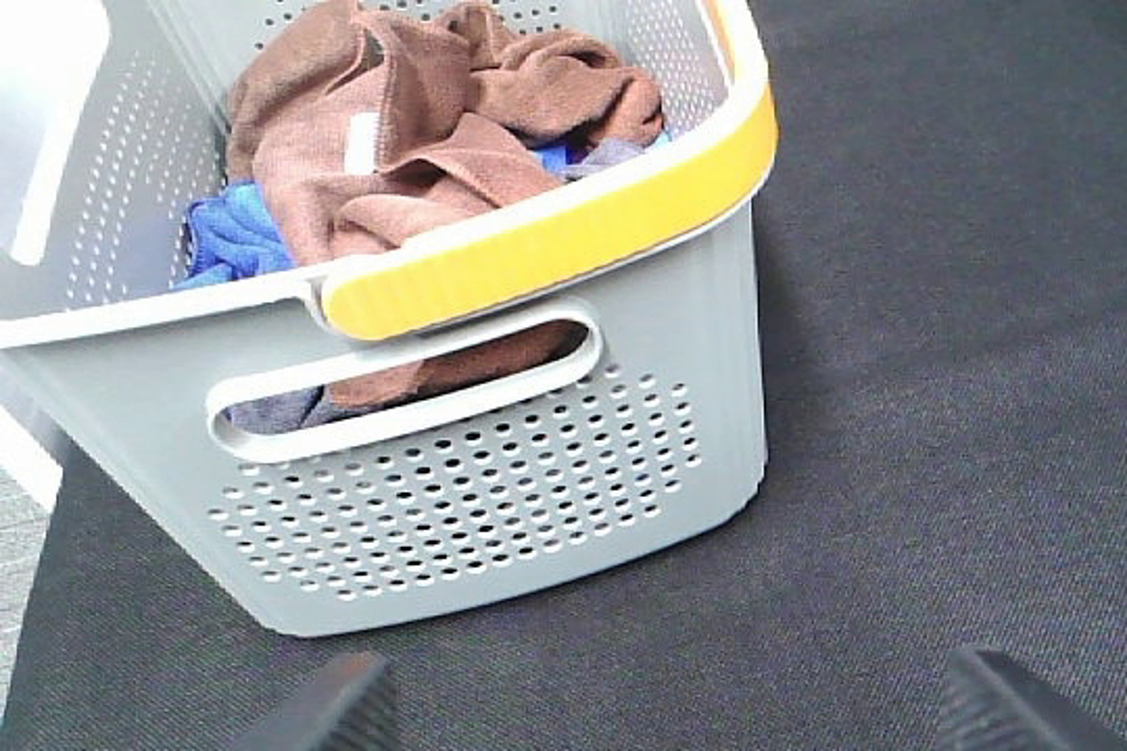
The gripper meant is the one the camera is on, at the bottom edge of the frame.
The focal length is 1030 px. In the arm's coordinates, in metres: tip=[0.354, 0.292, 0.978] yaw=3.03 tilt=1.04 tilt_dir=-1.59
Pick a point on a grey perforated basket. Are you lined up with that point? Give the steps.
Grey perforated basket: pixel (524, 480)
Spot straight below the gripper: below the picture
Gap right in the picture ~ -0.073 m
Gap up in the picture ~ 0.171 m
Picture right, in the arm's axes = (cos(yaw), sin(yaw)) = (cos(3.03), sin(3.03)) = (-0.994, 0.111)
Picture up, in the arm's axes = (-sin(yaw), cos(yaw)) = (-0.111, -0.994)
Move = gap right * picture right + gap up * picture up = -0.073 * (-0.994, 0.111) + 0.171 * (-0.111, -0.994) = (0.054, -0.178) m
Target = tip + move = (0.354, 0.292) + (0.054, -0.178) = (0.408, 0.114) m
Distance to move = sqrt(0.054**2 + (-0.178)**2) = 0.186 m
Lined up (within 0.02 m)? 0.186 >= 0.02, so no
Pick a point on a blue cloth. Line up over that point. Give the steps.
Blue cloth: pixel (234, 228)
Spot straight below the gripper: below the picture
Gap right in the picture ~ -0.225 m
Gap up in the picture ~ 0.334 m
Picture right, in the arm's axes = (cos(yaw), sin(yaw)) = (cos(3.03), sin(3.03)) = (-0.994, 0.111)
Picture up, in the arm's axes = (-sin(yaw), cos(yaw)) = (-0.111, -0.994)
Move = gap right * picture right + gap up * picture up = -0.225 * (-0.994, 0.111) + 0.334 * (-0.111, -0.994) = (0.187, -0.357) m
Target = tip + move = (0.354, 0.292) + (0.187, -0.357) = (0.541, -0.065) m
Distance to move = sqrt(0.187**2 + (-0.357)**2) = 0.403 m
Lined up before the move (within 0.02 m)? 0.403 >= 0.02, so no
